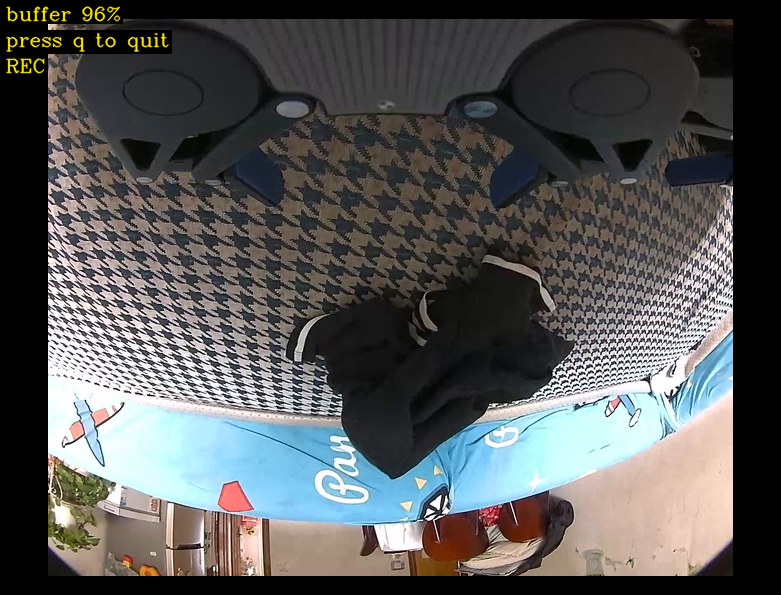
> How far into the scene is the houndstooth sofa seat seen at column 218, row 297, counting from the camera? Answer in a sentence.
Measured from the camera, the houndstooth sofa seat seen at column 218, row 297 is 0.253 meters away.
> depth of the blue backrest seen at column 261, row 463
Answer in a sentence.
The camera is separated from the blue backrest seen at column 261, row 463 by 0.403 meters.
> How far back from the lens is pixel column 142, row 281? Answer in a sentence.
The distance between the lens and pixel column 142, row 281 is 0.226 meters.
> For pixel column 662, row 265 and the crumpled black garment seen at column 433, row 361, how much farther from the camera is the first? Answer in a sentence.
From the viewpoint, pixel column 662, row 265 is farther than the crumpled black garment seen at column 433, row 361 by approximately 0.050 meters.
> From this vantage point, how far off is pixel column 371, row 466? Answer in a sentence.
In camera coordinates, pixel column 371, row 466 has a depth of 0.440 meters.
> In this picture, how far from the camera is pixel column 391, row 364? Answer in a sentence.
Pixel column 391, row 364 sits 0.256 meters from the camera.
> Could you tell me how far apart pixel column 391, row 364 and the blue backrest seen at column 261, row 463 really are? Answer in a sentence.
Pixel column 391, row 364 and the blue backrest seen at column 261, row 463 are 0.326 meters apart.
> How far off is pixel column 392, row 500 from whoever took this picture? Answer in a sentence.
Seen from the camera, pixel column 392, row 500 lies at a depth of 0.419 meters.
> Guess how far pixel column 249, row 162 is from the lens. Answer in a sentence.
Seen from the camera, pixel column 249, row 162 lies at a depth of 0.095 meters.
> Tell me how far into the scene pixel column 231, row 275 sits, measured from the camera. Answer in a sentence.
Along the camera's viewing axis, pixel column 231, row 275 is 0.237 meters out.
